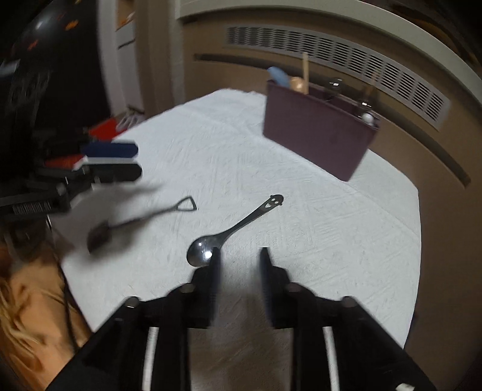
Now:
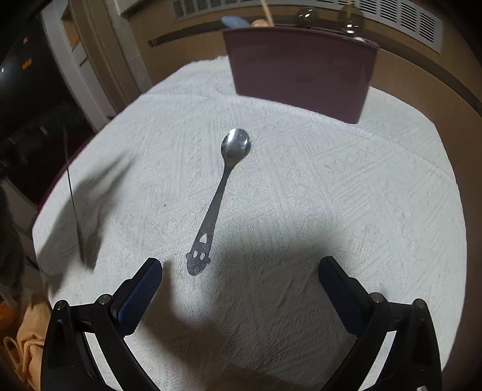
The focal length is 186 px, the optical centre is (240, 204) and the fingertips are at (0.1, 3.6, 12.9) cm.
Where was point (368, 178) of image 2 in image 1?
[344, 222]
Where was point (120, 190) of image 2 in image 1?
[158, 189]
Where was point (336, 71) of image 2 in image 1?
[342, 141]
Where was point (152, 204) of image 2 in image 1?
[187, 206]
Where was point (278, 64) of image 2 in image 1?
[302, 124]
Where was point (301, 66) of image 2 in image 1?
[318, 130]
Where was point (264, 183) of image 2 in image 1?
[272, 211]
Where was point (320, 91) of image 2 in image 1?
[326, 152]
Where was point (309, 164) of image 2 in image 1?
[304, 205]
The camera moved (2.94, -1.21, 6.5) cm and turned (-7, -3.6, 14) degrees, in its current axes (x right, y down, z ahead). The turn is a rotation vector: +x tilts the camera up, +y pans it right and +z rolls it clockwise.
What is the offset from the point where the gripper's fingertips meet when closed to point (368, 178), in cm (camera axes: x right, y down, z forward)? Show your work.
In image 1: (344, 222)
Lens distortion: too large to triangulate
Depth by eye ~ 13.7 cm
Right of the camera ~ 11.6 cm
Down from the camera ~ -2.3 cm
From the fingertips = (right, down, depth) - fingertips = (11.6, -2.3, 13.7) - (0.1, 3.6, 12.9) = (11.5, -5.9, 0.8) cm
Between the fingers? no
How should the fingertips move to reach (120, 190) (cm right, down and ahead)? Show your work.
In image 1: (158, 189)
Lens distortion: too large to triangulate
Depth by eye ~ 17.1 cm
Right of the camera ~ -13.0 cm
Down from the camera ~ -1.5 cm
From the fingertips = (right, down, depth) - fingertips = (-13.0, -1.5, 17.1) - (0.1, 3.6, 12.9) = (-13.1, -5.1, 4.2) cm
Between the fingers? no
